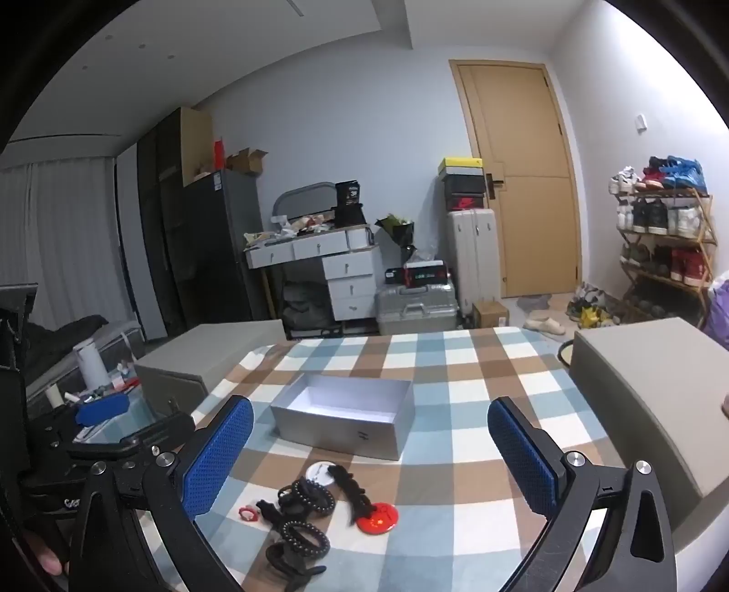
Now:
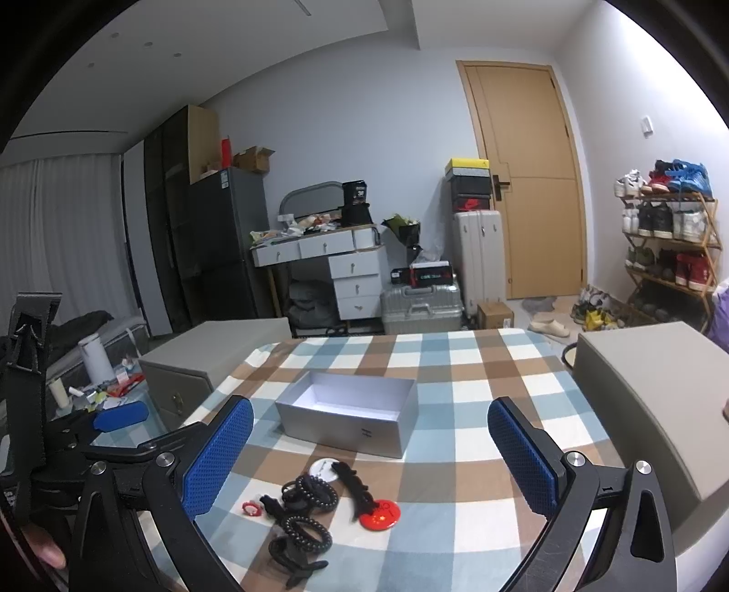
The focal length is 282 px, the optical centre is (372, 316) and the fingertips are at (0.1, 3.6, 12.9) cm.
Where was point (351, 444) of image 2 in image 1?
[348, 447]
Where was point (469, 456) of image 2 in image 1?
[467, 457]
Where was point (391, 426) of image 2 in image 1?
[388, 427]
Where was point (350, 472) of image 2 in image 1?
[347, 476]
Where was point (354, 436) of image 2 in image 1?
[351, 438]
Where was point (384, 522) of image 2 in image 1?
[382, 526]
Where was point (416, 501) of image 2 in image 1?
[415, 503]
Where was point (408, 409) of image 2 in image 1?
[405, 411]
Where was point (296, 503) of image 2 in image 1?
[293, 508]
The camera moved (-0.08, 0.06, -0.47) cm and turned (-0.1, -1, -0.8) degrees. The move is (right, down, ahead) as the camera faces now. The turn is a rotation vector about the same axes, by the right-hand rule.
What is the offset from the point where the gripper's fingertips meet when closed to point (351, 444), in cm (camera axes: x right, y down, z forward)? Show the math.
Same point in image 1: (348, 447)
Lens distortion: small
Without the rotation = (348, 447) rotated by (0.1, 1, 0.8) degrees = (351, 446)
Disparity in y = 446 - 444 = 2 px, too small to triangulate
Estimated depth ≈ 33.9 cm
Right of the camera ≈ -2.7 cm
Down from the camera ≈ 16.7 cm
Offset = (right, down, depth) - fingertips = (-2.7, 16.7, 33.9) - (0.1, 3.6, 12.9) = (-2.8, 13.1, 21.0) cm
Is that point where the fingertips would close? no
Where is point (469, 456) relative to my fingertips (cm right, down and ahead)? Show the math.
Same point in image 1: (467, 457)
Lens distortion: too large to triangulate
Estimated depth ≈ 30.2 cm
Right of the camera ≈ 11.9 cm
Down from the camera ≈ 17.3 cm
Offset = (right, down, depth) - fingertips = (11.9, 17.3, 30.2) - (0.1, 3.6, 12.9) = (11.8, 13.7, 17.3) cm
Is that point where the fingertips would close? no
